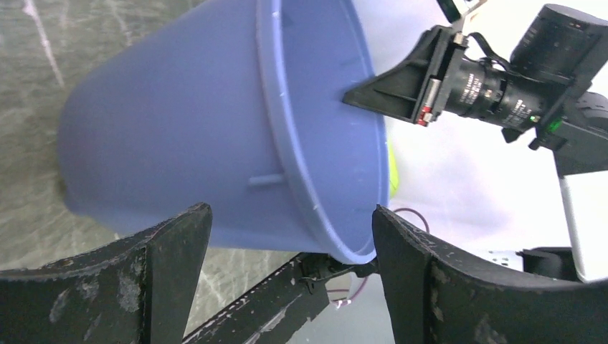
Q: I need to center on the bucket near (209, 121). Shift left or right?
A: Going by the photo, left.
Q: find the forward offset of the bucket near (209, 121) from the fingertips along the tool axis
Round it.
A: The bucket near (209, 121) is 2 inches ahead.
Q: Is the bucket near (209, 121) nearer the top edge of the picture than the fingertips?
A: Yes.
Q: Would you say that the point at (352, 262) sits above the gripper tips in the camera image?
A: No.
